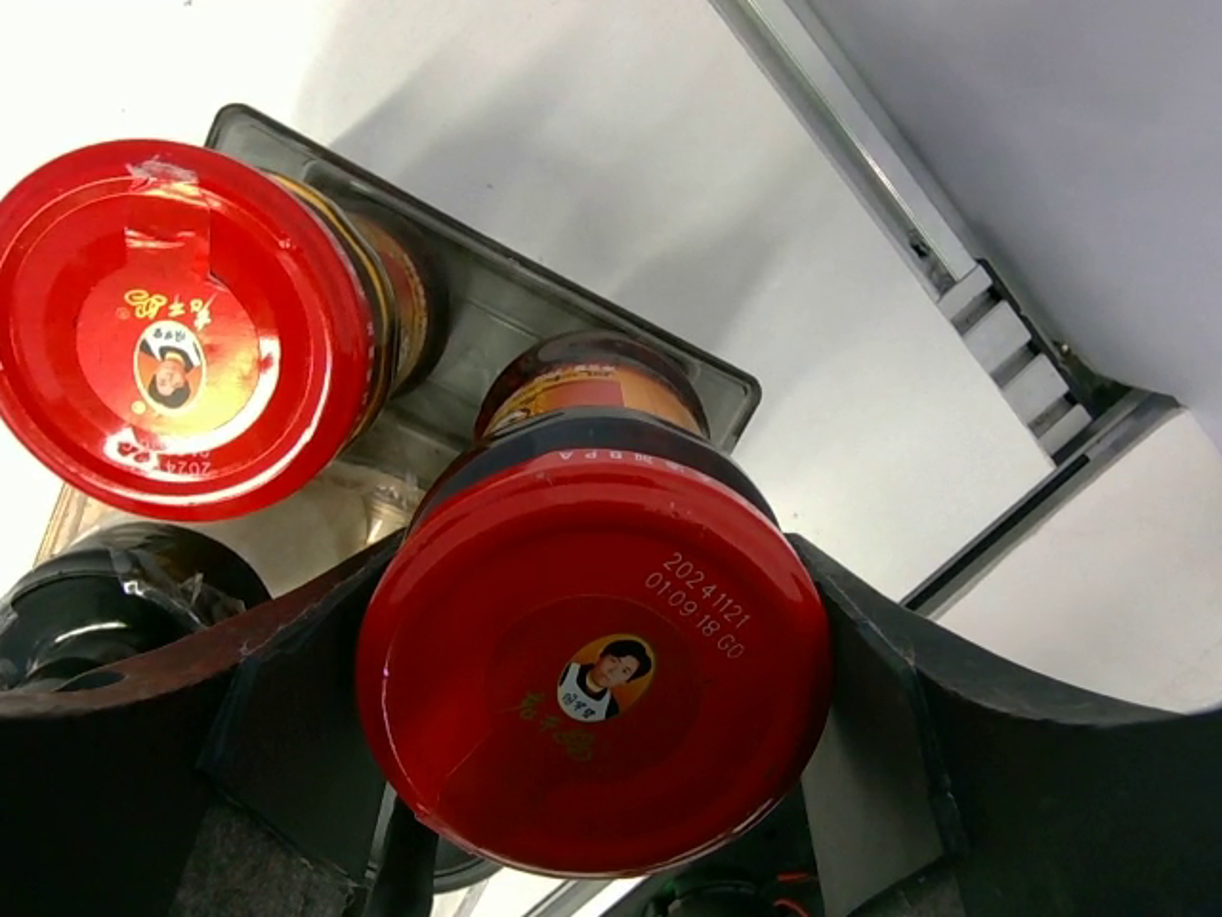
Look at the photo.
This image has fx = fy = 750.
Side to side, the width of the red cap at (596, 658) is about 6.4 centimeters.
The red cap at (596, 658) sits 10.1 centimeters from the camera.
